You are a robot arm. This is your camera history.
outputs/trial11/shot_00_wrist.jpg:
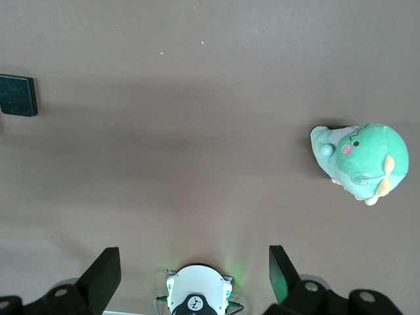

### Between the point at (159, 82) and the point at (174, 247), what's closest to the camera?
The point at (159, 82)

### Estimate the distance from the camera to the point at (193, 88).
0.524 meters

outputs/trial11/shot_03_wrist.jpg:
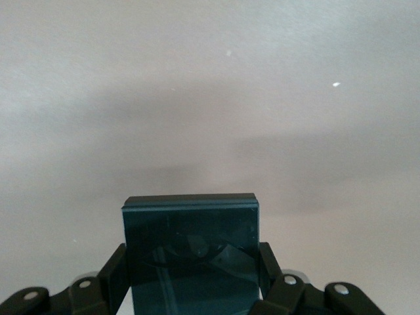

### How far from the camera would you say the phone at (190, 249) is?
0.134 meters

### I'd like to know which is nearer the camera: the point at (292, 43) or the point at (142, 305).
The point at (142, 305)

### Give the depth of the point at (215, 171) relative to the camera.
0.253 meters

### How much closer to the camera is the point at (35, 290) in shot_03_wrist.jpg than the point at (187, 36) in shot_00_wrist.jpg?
0.383 meters

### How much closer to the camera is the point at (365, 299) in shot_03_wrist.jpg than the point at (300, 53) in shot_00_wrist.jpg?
0.391 meters

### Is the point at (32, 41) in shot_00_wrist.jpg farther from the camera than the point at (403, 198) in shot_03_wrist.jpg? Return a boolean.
True

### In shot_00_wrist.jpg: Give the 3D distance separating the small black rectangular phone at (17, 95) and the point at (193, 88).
0.379 meters

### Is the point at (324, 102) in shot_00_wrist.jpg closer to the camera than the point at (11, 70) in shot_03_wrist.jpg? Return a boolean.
False

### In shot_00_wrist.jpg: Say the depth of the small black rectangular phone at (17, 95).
0.537 meters

